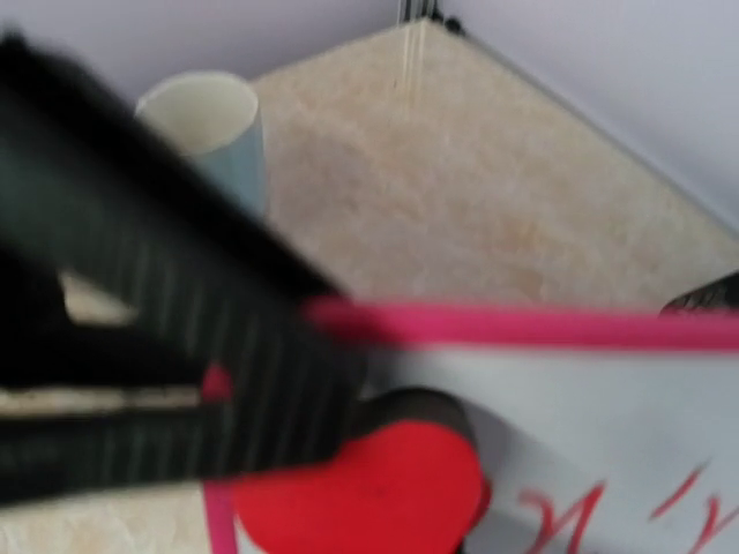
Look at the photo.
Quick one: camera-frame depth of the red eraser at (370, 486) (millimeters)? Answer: 80
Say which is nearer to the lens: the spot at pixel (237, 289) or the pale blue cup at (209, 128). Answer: spot at pixel (237, 289)
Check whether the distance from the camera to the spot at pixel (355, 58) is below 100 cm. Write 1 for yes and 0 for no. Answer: 1
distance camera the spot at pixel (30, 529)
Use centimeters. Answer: 30
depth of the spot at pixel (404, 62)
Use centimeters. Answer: 59
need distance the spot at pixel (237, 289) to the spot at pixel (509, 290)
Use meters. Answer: 0.38
